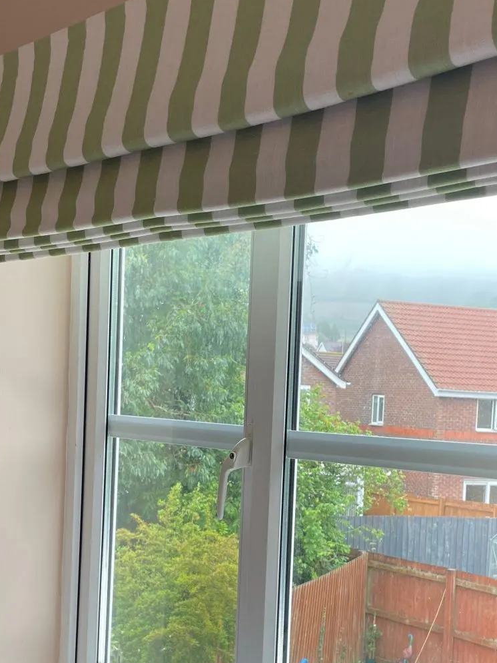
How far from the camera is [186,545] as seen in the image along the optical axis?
5.66 ft

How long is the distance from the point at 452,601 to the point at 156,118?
0.79 m

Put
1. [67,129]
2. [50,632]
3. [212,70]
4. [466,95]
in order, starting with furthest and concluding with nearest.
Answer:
1. [50,632]
2. [67,129]
3. [212,70]
4. [466,95]

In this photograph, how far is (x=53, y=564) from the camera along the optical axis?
6.56 ft

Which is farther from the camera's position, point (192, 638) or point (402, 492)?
point (192, 638)

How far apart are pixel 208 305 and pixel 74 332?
1.35 ft

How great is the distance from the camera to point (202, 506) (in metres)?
1.69

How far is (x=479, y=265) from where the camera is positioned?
4.21 ft

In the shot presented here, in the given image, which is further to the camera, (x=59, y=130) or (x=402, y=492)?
(x=59, y=130)

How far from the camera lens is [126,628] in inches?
73.2

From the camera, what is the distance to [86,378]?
6.57 ft

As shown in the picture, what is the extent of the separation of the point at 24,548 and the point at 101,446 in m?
0.27

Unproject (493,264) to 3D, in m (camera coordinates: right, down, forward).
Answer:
(0.32, -0.09, 1.26)

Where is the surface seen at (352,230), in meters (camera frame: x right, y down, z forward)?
(0.16, -0.15, 1.47)

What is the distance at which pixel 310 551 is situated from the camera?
4.90 feet

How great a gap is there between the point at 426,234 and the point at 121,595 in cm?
97

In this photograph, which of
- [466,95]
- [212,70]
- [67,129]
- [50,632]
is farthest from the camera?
[50,632]

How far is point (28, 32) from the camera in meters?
1.86

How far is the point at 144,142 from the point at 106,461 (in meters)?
0.74

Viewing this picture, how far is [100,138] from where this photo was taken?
151cm

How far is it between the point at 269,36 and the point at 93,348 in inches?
35.2

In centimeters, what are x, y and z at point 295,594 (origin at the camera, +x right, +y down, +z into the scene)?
(7, 42, 152)
